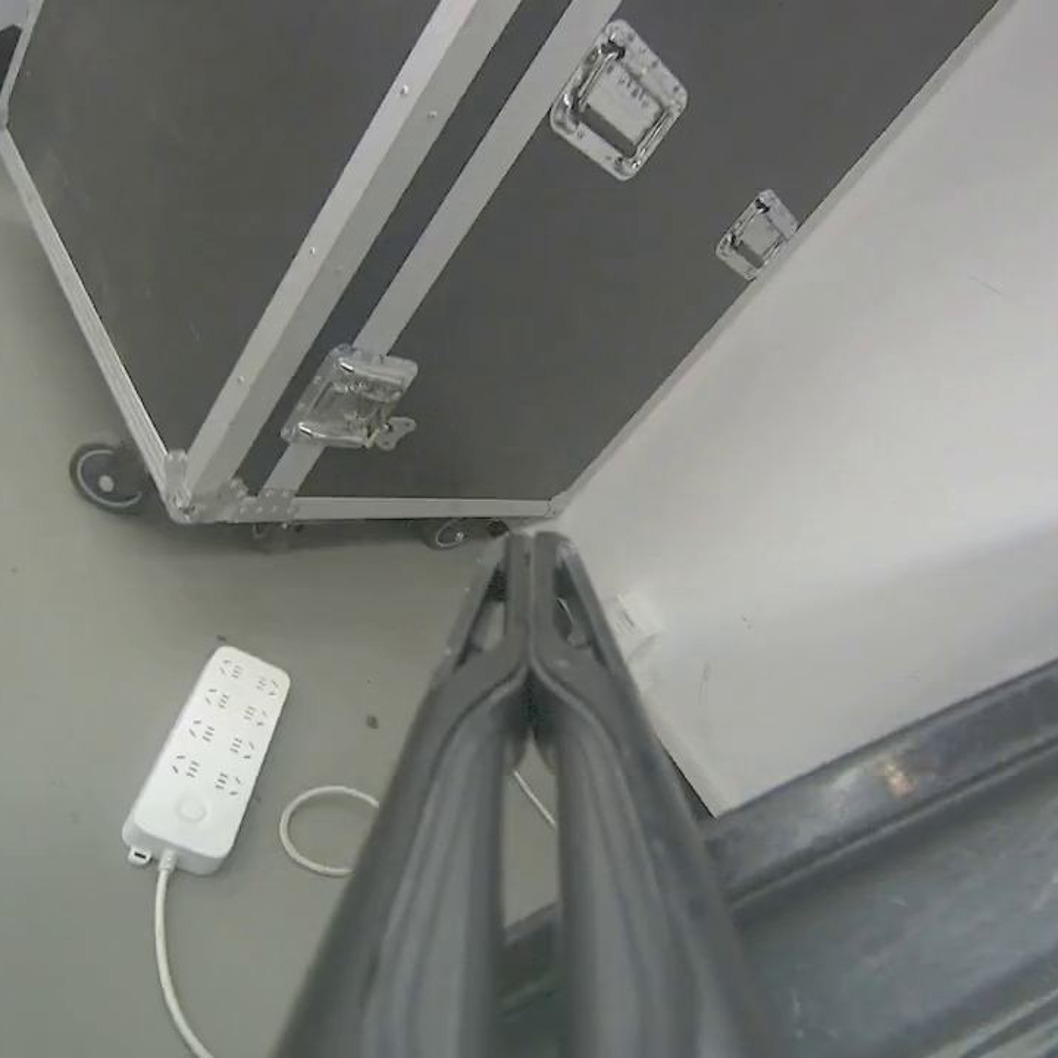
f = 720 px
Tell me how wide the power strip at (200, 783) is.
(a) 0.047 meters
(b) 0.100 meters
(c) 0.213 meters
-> (b) 0.100 meters
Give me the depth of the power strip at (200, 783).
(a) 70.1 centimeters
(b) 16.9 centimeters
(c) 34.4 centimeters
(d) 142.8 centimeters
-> (a) 70.1 centimeters
